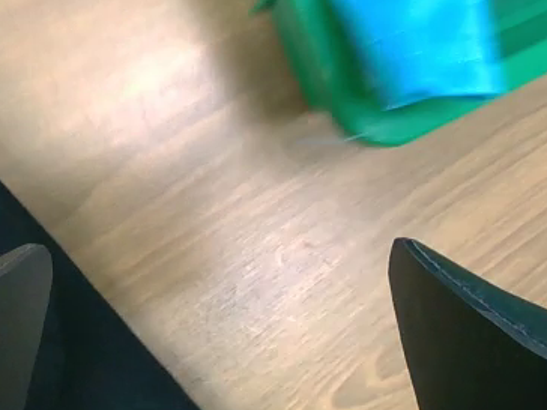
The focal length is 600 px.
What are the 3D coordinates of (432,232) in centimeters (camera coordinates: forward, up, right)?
(27.2, -1.2, 7.1)

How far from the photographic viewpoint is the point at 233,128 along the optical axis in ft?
0.792

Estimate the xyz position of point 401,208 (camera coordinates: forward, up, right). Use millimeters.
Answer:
(267, -1, 56)

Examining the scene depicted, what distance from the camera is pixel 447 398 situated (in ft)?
0.378

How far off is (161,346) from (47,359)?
0.044 m

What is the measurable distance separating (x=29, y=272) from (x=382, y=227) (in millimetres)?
168

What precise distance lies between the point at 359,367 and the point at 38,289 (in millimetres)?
165

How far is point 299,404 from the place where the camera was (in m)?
0.257

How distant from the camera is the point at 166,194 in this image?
23.4cm

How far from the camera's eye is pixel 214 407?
0.245 m

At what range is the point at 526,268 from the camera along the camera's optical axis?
0.288m

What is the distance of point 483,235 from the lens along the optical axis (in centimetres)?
28.0

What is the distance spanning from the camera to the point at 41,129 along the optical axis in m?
0.218

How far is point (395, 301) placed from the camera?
0.152m

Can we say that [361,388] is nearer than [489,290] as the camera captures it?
No

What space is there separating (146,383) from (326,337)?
78 mm

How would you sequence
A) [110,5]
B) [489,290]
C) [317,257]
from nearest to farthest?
[489,290], [110,5], [317,257]

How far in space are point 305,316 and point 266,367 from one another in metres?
0.027

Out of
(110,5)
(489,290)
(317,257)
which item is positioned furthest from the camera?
(317,257)

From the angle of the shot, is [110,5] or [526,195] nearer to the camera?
[110,5]

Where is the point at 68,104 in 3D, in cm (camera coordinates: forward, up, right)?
(22.1, 3.8, -7.8)

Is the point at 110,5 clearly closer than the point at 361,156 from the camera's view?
Yes
